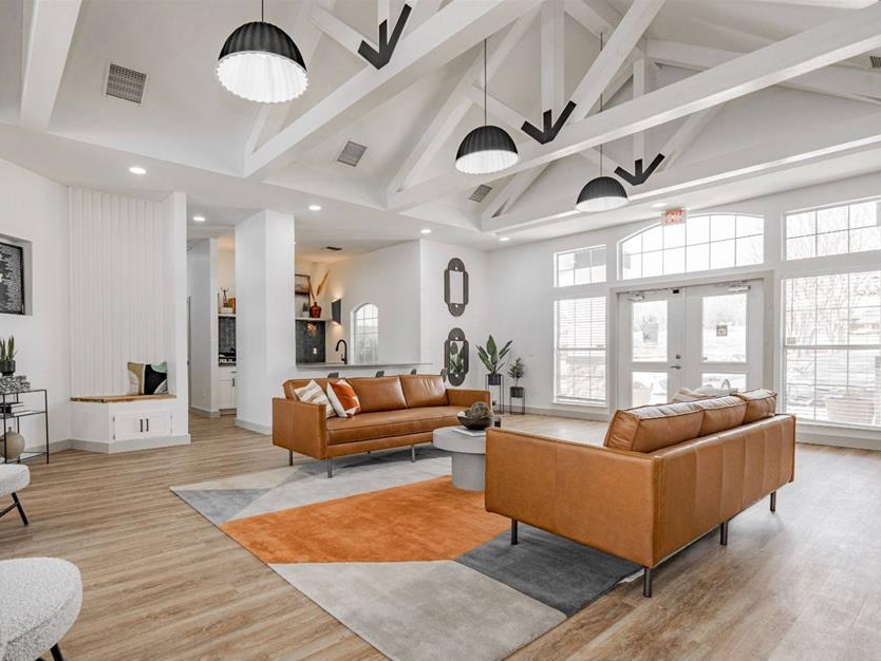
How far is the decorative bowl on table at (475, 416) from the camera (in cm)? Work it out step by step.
Edge pixels: (456, 416), (492, 416)
Physical size: about 28.2 cm
Apparent size = 492 - 456 = 36 px
Focal length: about 490 px
Distance = focal length * physical size / apparent size = 490 * 28.2 / 36 = 383.8 cm
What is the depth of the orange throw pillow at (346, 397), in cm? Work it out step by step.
Edge pixels: (335, 379), (356, 414)
Physical size: about 39.8 cm
Apparent size = sqrt((356 - 335)^2 + (414 - 379)^2) = 41 px
Distance = focal length * physical size / apparent size = 490 * 39.8 / 41 = 475.7 cm
